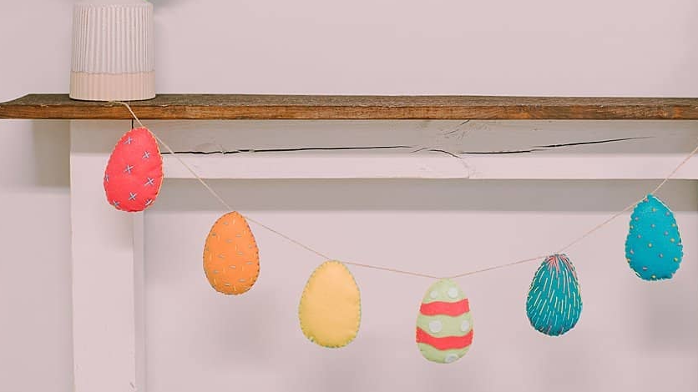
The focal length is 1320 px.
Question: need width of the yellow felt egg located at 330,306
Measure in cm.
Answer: roughly 7.7 cm

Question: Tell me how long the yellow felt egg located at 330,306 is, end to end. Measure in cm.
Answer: roughly 11.3 cm

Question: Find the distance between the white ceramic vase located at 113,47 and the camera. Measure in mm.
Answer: roughly 1769 mm

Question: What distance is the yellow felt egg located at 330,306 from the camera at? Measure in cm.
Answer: roughly 171.2 cm

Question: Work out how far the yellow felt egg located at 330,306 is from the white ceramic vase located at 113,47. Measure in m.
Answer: roughly 0.452 m

